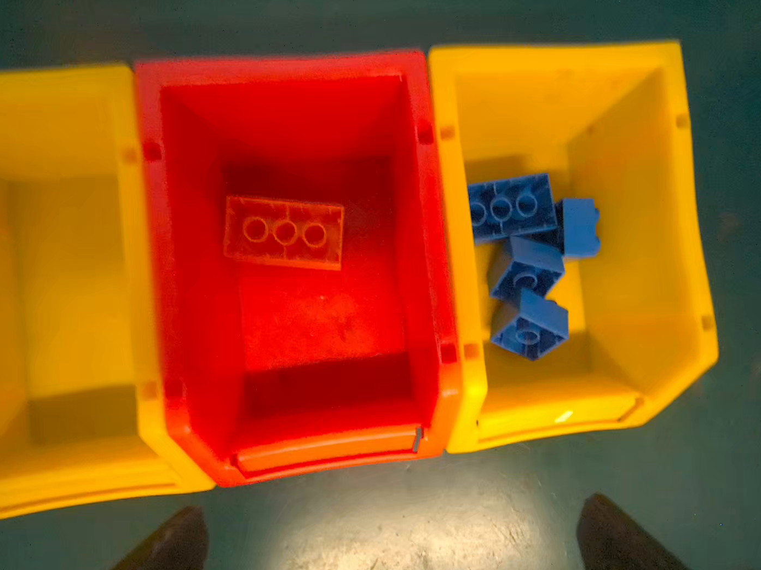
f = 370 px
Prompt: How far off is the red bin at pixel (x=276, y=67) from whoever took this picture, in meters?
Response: 0.147 meters or so.

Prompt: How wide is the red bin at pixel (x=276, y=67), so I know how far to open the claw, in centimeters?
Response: Maybe 11.3 centimeters.

